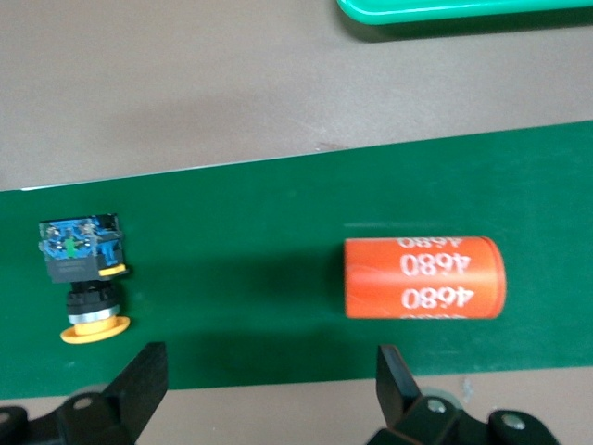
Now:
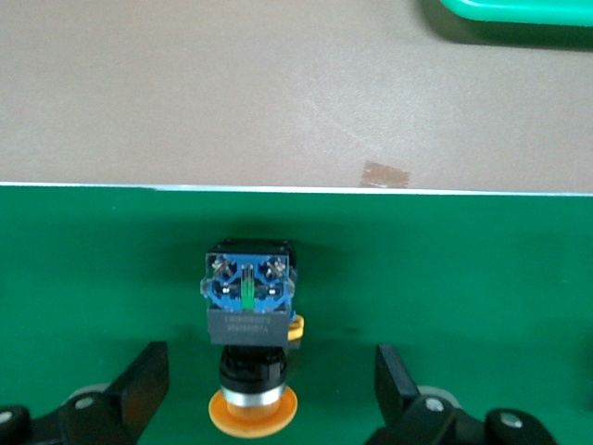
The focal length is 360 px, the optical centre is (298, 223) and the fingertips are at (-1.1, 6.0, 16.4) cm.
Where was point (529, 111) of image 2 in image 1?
[437, 86]
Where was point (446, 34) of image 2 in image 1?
[362, 37]
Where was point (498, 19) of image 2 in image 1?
[392, 21]
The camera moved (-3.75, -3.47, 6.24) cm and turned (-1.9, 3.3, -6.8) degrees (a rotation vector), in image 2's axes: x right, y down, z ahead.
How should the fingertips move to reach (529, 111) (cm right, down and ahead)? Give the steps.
Match in image 1: (437, 86)
Lens distortion: small
Corrected for the turn = (437, 86) rotated by (1.9, -3.3, 6.8) degrees = (431, 91)
Parallax in x = 431 - 529 = -98 px
Pixels from centre = 431 - 298 = 133 px
Depth = (focal length * move right - pixels from centre * move ahead) / parallax = (360 * (-3.75) - 133 * 6.24) / (-98) = (-1350 - 829.92) / (-98) = -2179.92 / (-98) = 22.2 cm
Right of the camera: about 14.4 cm
Down from the camera: about -7.0 cm
From the fingertips = (right, down, depth) - fingertips = (14.4, -7.0, 22.2) - (-1.1, 6.0, 16.4) = (15.5, -13.0, 5.8) cm
Between the fingers? no
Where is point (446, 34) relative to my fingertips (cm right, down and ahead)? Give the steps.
Match in image 1: (362, 37)
Lens distortion: small
Corrected for the turn = (362, 37) rotated by (1.9, -3.3, 6.8) degrees = (364, 31)
Parallax in x = 364 - 446 = -82 px
Pixels from centre = 364 - 298 = 66 px
Depth = (focal length * move right - pixels from centre * move ahead) / parallax = (360 * (-3.75) - 66 * 6.24) / (-82) = (-1350 - 411.84) / (-82) = -1761.84 / (-82) = 21.5 cm
Right of the camera = (x - centre x) * depth / focal length = (446 - 298) * 21.5 / 360 = 8.8 cm
Down from the camera = (y - centre y) * depth / focal length = (34 - 223) * 21.5 / 360 = -11.3 cm
From the fingertips = (right, down, depth) - fingertips = (8.8, -11.3, 21.5) - (-1.1, 6.0, 16.4) = (9.9, -17.3, 5.1) cm
Between the fingers? no
